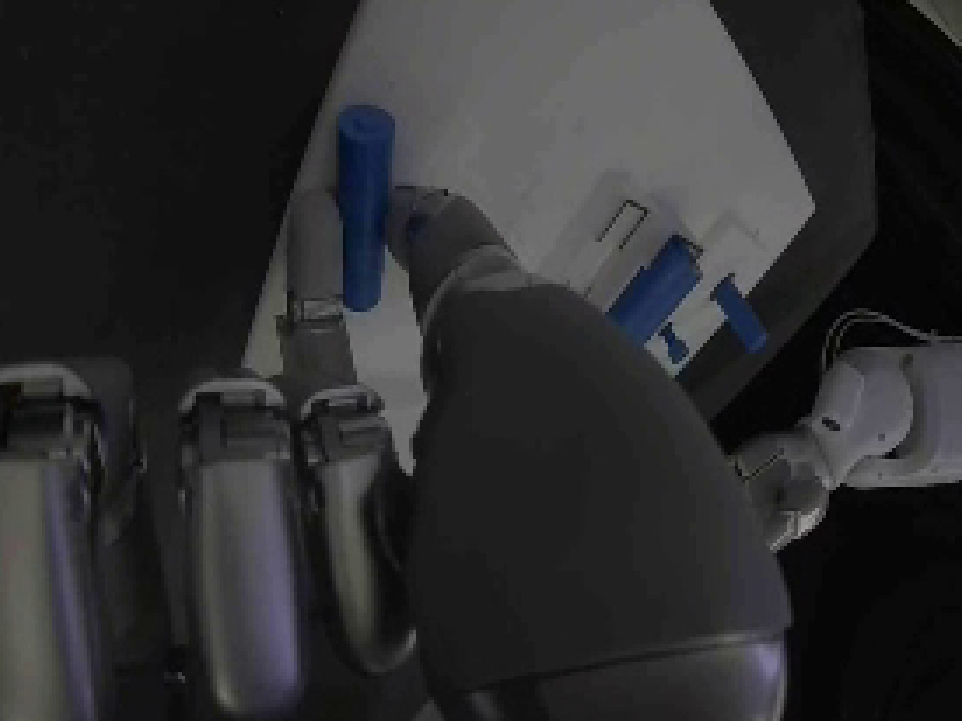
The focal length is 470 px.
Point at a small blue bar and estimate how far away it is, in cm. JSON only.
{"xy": [365, 131], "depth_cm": 11.4}
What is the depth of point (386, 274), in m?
0.162
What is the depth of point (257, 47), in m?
0.101
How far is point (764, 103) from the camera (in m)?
0.195
